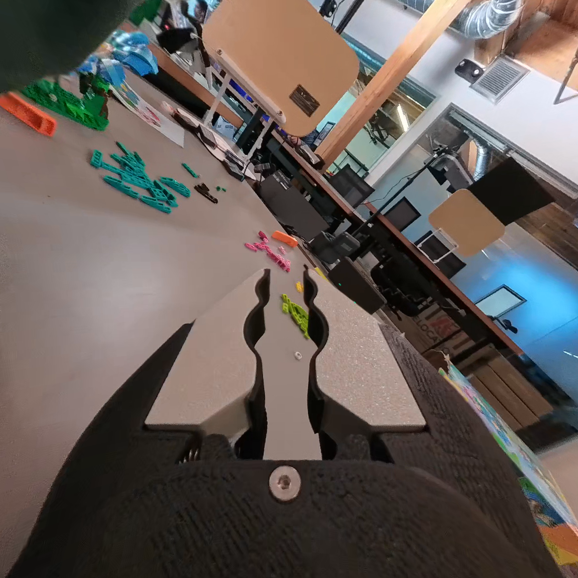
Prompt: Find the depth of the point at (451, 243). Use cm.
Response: 155.9 cm

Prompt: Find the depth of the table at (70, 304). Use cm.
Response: 16.2 cm

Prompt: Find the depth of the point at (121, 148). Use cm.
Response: 34.6 cm

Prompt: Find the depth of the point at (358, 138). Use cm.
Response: 451.9 cm

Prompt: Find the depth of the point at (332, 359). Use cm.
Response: 8.1 cm

